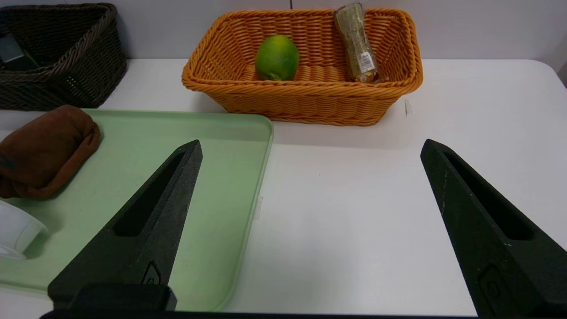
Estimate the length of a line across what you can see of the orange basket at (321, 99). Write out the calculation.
Physical size ≈ 29.4 cm
Edge pixels: (183, 69), (421, 66)
Size in pixels = √((421 - 183)² + (69 - 66)²) = 238 px
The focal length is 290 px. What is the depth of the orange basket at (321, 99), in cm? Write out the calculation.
Depth = focal length × physical size / size in pixels = 290 × 29.4 / 238 = 35.8 cm
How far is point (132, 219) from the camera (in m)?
0.09
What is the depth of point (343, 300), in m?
0.26
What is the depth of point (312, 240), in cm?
30.3
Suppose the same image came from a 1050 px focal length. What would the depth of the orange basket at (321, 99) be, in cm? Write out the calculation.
Depth = focal length × physical size / size in pixels = 1050 × 29.4 / 238 = 129.7 cm
